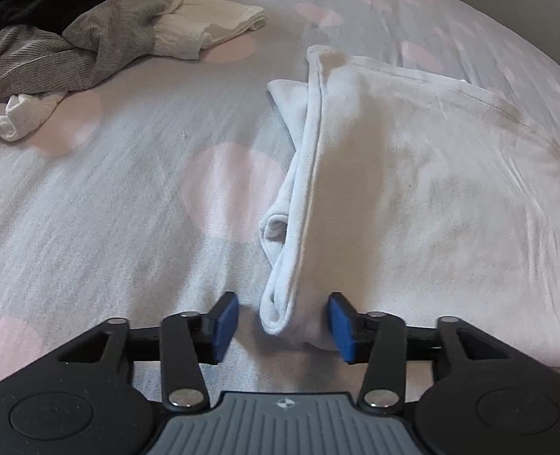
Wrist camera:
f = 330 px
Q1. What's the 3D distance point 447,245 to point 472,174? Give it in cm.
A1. 9.1

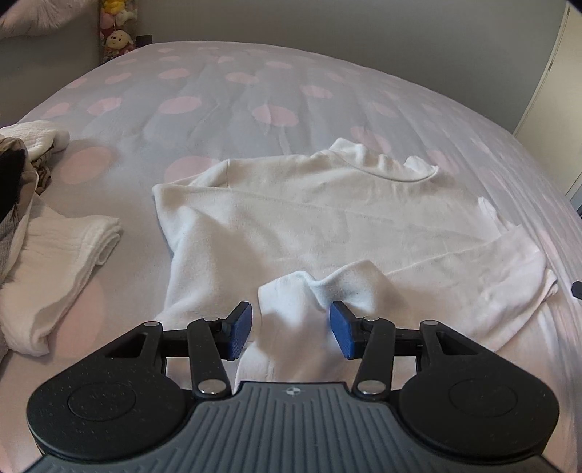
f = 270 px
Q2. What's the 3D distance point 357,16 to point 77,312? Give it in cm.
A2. 184.7

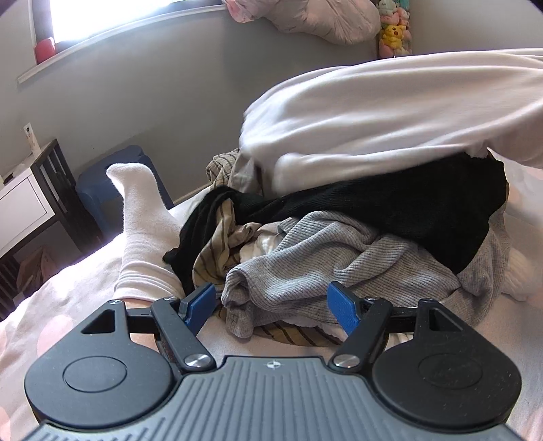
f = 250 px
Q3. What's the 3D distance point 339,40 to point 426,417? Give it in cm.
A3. 159.1

